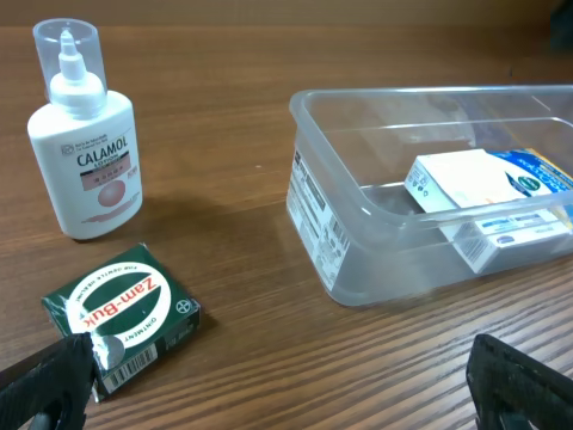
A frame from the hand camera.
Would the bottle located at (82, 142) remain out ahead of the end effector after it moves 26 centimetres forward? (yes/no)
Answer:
No.
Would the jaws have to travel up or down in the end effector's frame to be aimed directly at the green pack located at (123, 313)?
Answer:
Down.
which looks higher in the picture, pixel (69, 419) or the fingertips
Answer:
The fingertips.
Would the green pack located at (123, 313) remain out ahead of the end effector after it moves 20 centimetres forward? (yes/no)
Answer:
No.
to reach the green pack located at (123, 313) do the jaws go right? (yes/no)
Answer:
No.
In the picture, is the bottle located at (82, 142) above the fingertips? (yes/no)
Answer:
Yes.
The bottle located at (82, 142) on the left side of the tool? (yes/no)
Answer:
Yes.
